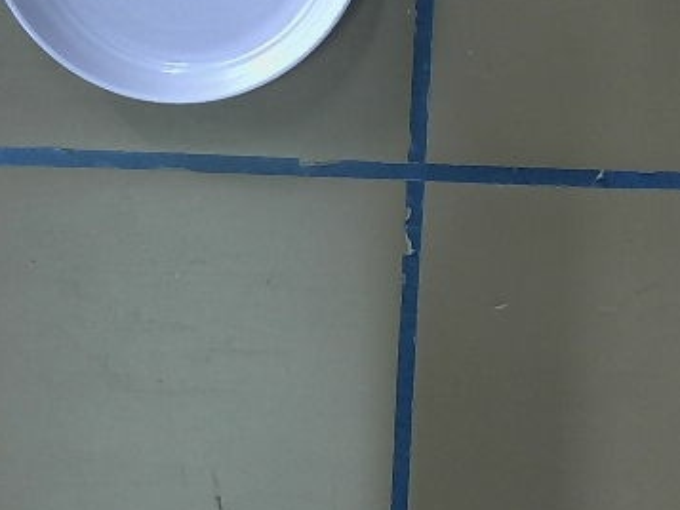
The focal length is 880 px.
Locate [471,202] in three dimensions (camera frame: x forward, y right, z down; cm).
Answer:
(49.0, 7.3, -2.9)

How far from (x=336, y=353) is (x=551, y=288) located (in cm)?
12.7

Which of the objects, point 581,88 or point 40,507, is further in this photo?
point 40,507

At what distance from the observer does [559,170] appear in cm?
48.7

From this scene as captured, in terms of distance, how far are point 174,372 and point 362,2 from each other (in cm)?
23.2

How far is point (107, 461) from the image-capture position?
514 mm

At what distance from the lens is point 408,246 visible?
49.4 cm

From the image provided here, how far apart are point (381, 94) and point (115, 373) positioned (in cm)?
21.8

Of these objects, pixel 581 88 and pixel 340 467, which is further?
pixel 340 467

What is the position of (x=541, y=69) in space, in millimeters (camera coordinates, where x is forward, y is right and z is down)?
(479, 111, -102)

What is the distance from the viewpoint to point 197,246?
497mm

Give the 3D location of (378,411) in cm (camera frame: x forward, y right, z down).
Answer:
(50.7, 2.2, 9.0)

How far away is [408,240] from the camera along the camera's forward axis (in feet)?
1.619

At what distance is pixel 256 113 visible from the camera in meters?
0.486

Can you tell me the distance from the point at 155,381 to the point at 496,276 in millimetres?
202

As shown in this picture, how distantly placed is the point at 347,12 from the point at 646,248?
0.694 feet

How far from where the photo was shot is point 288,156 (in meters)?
0.489

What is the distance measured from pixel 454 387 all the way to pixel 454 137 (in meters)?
0.141

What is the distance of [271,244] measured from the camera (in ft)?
1.626

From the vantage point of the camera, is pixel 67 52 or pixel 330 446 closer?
pixel 67 52

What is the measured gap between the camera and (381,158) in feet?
1.601
